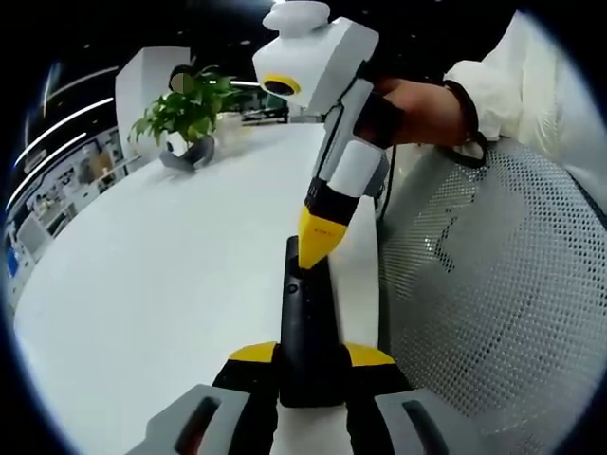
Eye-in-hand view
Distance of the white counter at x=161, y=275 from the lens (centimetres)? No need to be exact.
Somewhere near 17cm.

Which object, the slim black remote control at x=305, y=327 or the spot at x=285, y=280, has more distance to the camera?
The more distant is the spot at x=285, y=280.

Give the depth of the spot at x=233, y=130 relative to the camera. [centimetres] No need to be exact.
About 51cm.

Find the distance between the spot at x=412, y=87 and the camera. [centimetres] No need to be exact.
Maybe 9cm.

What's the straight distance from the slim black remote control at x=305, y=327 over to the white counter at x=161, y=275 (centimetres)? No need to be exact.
About 17cm apart.

